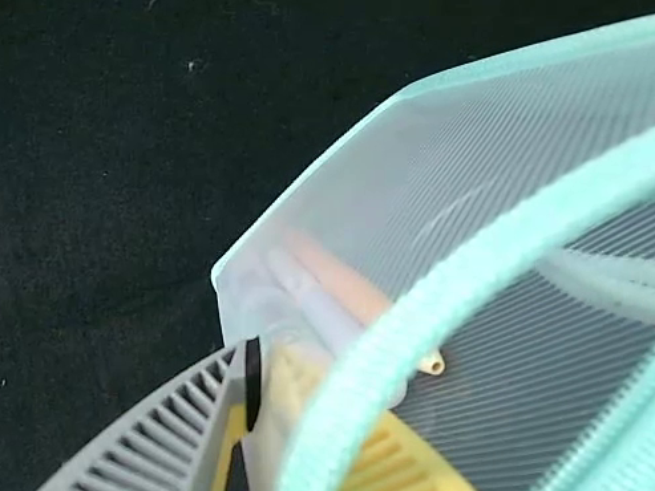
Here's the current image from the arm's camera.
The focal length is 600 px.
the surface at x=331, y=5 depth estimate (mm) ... 254
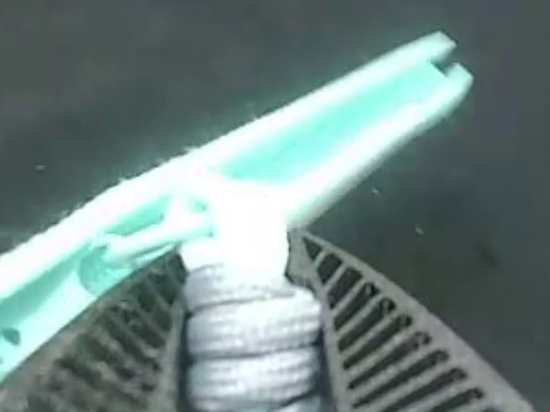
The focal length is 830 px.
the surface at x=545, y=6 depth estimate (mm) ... 420
